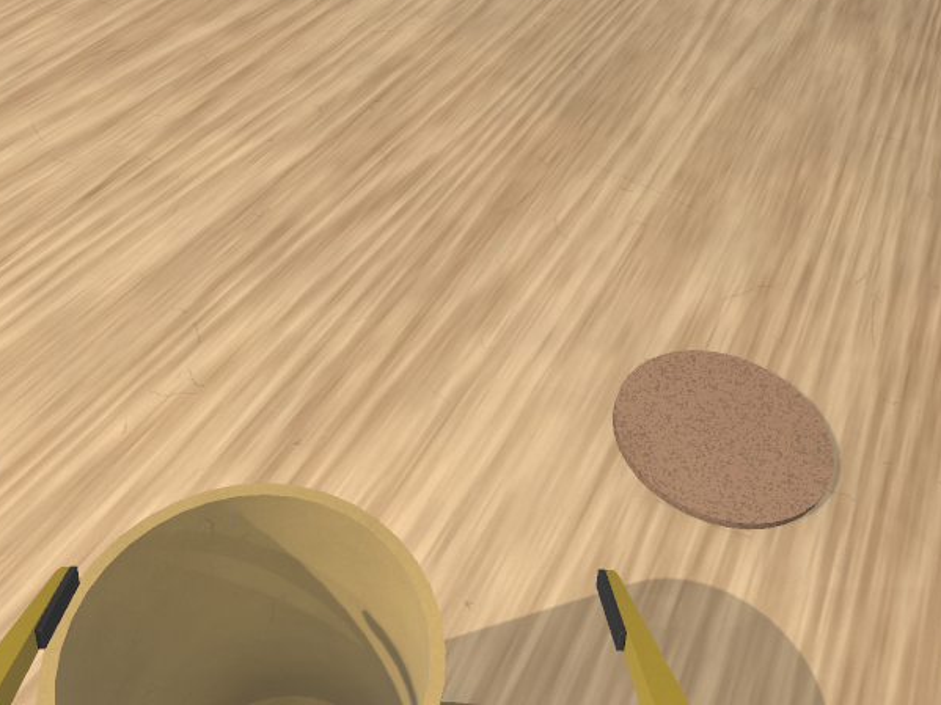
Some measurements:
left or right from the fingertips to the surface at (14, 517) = left
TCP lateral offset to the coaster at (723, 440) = right: 13.8 centimeters
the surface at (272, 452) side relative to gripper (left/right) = left
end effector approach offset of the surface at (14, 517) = 12.9 centimeters
